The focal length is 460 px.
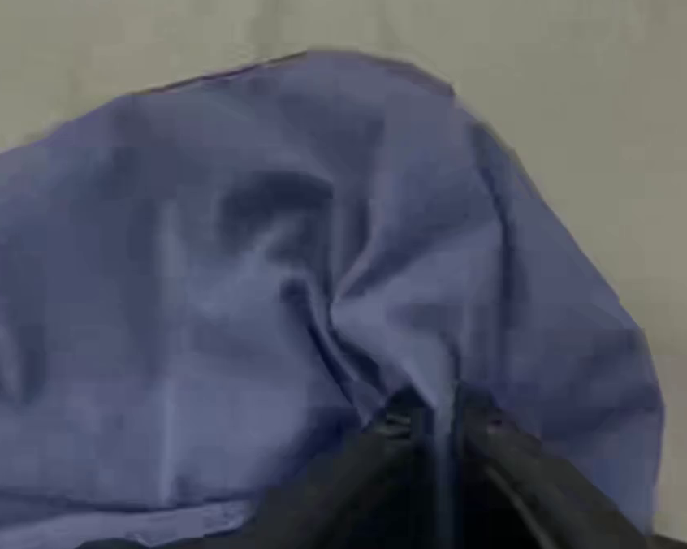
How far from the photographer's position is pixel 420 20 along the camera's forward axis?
0.224 meters

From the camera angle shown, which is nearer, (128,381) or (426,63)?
(128,381)

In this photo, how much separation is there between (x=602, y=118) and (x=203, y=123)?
7.11 inches

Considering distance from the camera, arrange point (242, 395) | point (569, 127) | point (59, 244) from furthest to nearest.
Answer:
point (569, 127)
point (59, 244)
point (242, 395)

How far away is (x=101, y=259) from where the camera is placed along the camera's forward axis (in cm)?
14.3

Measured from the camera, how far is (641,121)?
0.189 meters

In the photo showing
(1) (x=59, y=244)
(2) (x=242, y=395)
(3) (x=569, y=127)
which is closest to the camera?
(2) (x=242, y=395)

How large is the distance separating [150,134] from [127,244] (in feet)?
0.145

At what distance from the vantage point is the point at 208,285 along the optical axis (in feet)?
0.445

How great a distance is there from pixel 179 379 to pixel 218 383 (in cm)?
1.3

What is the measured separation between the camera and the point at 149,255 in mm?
143

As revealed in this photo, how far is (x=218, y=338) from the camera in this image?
0.130 meters

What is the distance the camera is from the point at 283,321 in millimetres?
128

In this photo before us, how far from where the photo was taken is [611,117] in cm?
19.0

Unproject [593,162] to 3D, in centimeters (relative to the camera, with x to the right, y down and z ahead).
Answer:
(10.8, -4.8, 17.7)

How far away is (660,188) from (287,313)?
167mm

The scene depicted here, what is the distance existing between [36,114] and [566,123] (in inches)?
10.42

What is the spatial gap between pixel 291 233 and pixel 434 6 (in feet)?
0.602

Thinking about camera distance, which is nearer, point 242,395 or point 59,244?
point 242,395

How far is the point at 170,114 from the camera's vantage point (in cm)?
16.4

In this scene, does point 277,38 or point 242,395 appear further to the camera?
point 277,38

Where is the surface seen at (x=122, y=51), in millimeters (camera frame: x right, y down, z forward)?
(-127, -114, 218)

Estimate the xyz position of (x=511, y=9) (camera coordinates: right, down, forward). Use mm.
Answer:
(97, -159, 233)
